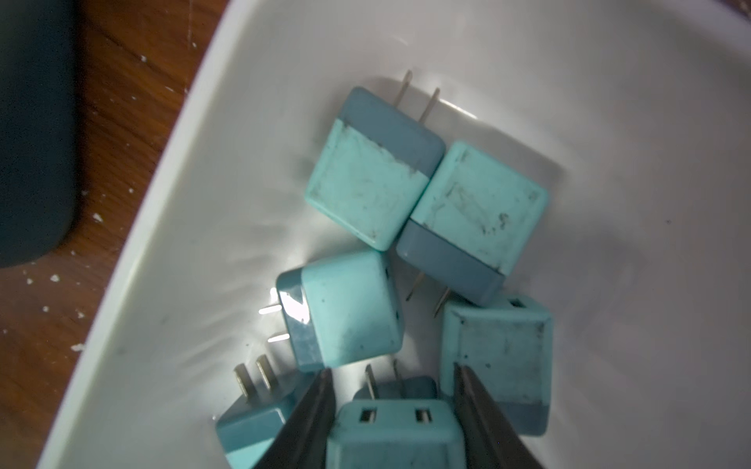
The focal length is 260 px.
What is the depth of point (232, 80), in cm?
6.2
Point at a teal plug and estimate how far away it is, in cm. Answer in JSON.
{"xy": [337, 305], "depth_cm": 9.9}
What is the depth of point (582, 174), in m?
0.11
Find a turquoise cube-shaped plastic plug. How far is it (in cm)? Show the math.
Pixel: (499, 337)
Endpoints: (440, 360), (551, 366)
Size in pixels = sqrt((551 - 440)**2 + (366 - 360)**2) = 111 px
Actual size ~ 3.8 cm
Distance = focal length * actual size / size in pixels = 260 * 3.8 / 111 = 8.9 cm
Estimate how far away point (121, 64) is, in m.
0.14
